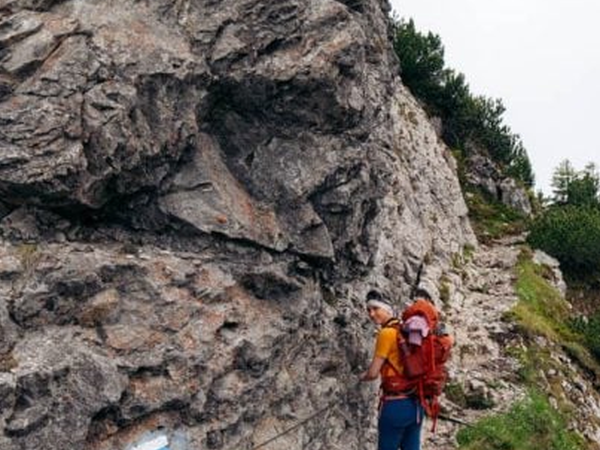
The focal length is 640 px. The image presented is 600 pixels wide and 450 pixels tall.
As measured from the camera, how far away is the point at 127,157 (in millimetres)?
10586

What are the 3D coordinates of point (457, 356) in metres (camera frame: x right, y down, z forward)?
(4.74, 3.93, 18.24)

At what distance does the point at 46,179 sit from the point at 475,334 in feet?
45.0

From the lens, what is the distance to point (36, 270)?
31.3ft

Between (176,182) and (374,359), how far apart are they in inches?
172

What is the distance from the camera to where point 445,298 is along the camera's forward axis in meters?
21.6

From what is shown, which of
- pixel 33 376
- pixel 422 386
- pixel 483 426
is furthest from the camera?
pixel 483 426

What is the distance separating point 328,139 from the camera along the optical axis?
12149mm

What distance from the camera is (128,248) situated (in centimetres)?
1052

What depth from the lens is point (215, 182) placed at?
1141cm

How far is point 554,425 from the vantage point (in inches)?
636

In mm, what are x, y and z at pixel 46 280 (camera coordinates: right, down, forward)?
(-3389, 854, 9419)

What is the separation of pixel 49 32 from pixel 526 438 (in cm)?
1310

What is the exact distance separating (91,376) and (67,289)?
4.51 feet

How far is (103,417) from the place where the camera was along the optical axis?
8687 mm

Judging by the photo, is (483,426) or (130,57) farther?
(483,426)

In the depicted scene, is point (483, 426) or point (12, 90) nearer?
point (12, 90)

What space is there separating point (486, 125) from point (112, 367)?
2999cm

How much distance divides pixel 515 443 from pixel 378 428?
5442 millimetres

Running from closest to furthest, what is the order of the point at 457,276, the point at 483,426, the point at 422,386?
1. the point at 422,386
2. the point at 483,426
3. the point at 457,276

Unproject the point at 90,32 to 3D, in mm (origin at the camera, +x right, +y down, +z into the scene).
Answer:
(-3114, -2849, 11173)

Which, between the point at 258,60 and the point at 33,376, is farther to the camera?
the point at 258,60

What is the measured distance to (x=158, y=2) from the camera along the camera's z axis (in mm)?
11884
